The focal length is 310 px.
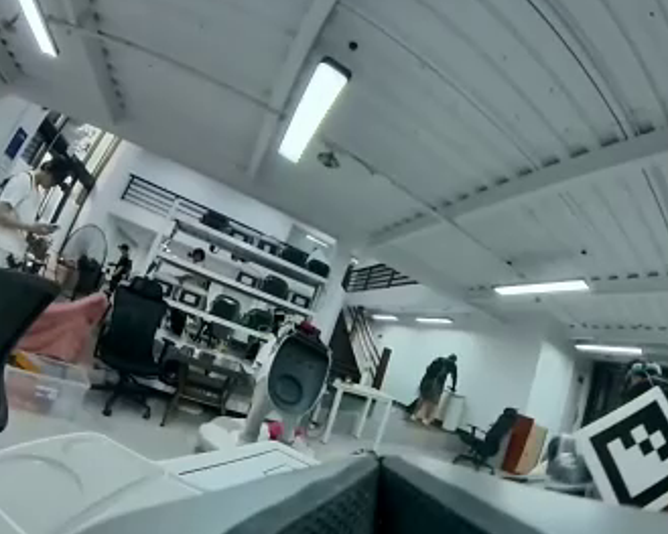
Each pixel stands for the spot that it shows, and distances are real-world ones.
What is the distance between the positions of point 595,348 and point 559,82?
183.36 inches

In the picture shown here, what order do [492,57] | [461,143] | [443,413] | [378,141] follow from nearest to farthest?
[492,57], [461,143], [378,141], [443,413]

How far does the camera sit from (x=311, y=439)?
3100 millimetres

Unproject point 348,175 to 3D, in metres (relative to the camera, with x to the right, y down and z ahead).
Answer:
(0.141, -0.992, 3.293)

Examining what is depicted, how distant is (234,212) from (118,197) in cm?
213.4

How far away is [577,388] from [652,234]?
3.656 meters

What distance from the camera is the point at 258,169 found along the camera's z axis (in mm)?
3751

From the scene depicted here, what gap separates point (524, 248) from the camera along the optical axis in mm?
3177

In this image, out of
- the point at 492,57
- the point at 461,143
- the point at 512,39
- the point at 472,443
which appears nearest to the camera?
the point at 512,39

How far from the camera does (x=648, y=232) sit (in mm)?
1933

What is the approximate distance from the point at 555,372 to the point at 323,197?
4.626 metres

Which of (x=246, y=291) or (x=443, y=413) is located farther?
(x=443, y=413)

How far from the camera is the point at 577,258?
9.296 feet

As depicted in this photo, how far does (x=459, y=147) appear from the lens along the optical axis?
2295mm

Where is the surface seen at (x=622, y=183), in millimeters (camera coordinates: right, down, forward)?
(2140, -718, 1726)

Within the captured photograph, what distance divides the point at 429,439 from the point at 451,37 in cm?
495.0

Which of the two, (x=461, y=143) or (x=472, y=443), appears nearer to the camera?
(x=461, y=143)

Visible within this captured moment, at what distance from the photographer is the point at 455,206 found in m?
2.933

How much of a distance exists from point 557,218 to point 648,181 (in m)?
0.945

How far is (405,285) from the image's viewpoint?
5.015 meters

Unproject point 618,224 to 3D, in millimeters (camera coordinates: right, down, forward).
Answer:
(2511, -474, 2082)

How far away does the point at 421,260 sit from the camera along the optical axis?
176.72 inches

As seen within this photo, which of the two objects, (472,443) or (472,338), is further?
(472,338)
